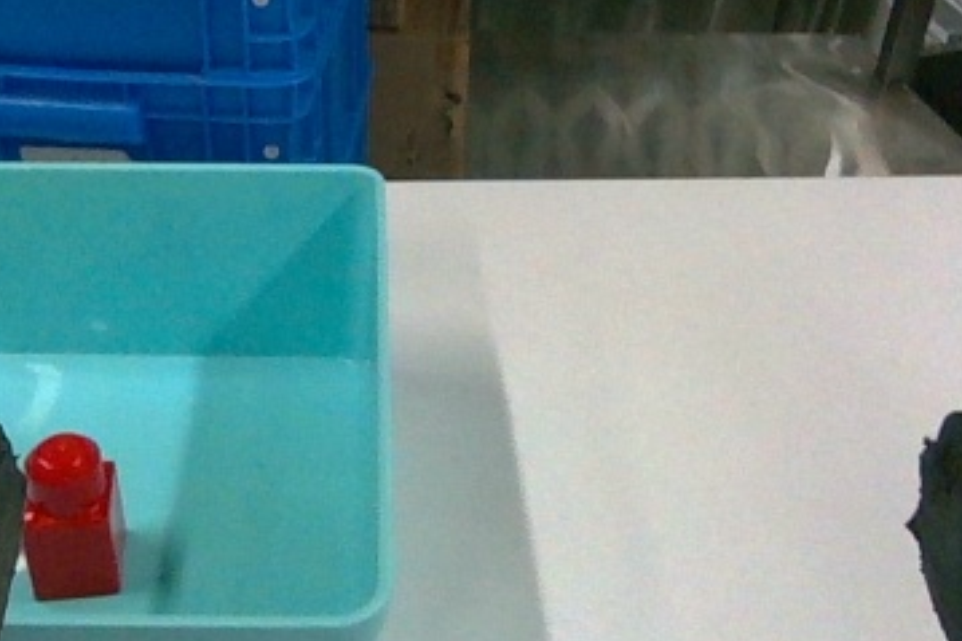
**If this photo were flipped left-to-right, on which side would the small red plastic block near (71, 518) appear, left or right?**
Right

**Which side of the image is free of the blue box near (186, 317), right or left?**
Right

